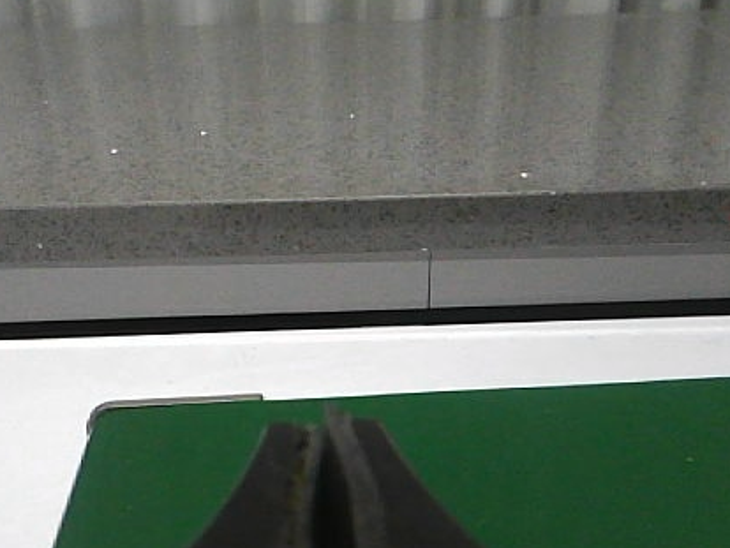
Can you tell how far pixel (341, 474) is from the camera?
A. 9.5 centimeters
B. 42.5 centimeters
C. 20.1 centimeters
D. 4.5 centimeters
A.
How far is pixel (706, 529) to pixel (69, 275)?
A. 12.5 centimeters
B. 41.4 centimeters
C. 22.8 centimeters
B.
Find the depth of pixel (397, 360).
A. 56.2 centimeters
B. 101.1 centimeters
A.
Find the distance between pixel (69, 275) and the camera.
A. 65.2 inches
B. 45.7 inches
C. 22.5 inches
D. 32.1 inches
C.
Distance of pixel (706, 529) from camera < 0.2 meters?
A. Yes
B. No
B.
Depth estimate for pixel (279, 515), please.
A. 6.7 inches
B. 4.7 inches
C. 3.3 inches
C.
